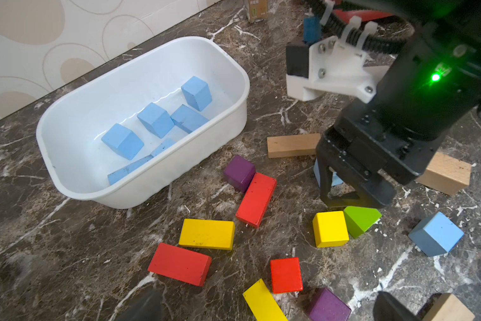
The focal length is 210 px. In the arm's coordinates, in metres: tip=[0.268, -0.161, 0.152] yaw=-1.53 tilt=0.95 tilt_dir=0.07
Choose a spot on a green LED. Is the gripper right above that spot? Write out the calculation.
Green LED: at (435, 77)
Spot straight below the gripper: (274, 300)
Offset right in the picture ≈ 0.094 m
Offset up in the picture ≈ 0.103 m
Picture right, in the arm's axes = (cos(yaw), sin(yaw)) = (cos(-1.53), sin(-1.53)) = (0.041, -0.999)
Picture up, in the arm's axes = (-sin(yaw), cos(yaw)) = (0.999, 0.041)
Move = offset right × picture right + offset up × picture up = 0.094 × (0.041, -0.999) + 0.103 × (0.999, 0.041) = (0.107, -0.090) m
New position = tip + move = (0.268, -0.161) + (0.107, -0.090) = (0.375, -0.251) m
Distance to move = √(0.107² + (-0.090)²) = 0.140 m
Lined up (within 0.02 m)? 0.140 ≥ 0.02, so no
